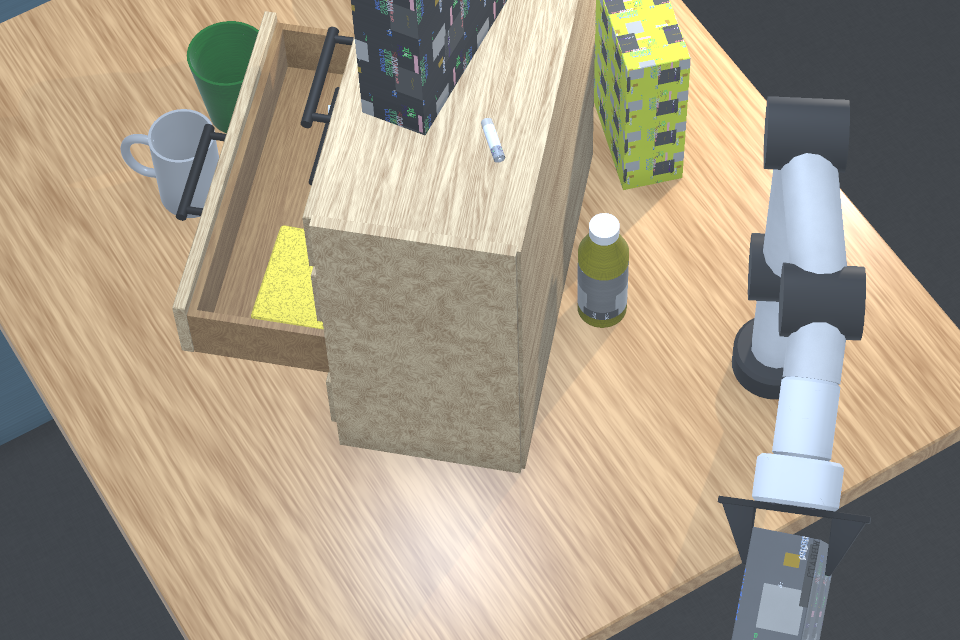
Q1. How far away from the viewer does pixel (x=703, y=445) sit? Reply in plain English.
A1. I'd estimate 2.56 m.

Q2. the depth at the bottle located at (x=602, y=273)? Reply in plain English.
A2. Roughly 2.55 m from the viewpoint.

Q3. Could you estimate how far pixel (x=750, y=336) is from the camera? Reply in plain English.
A3. It's 2.59 m away.

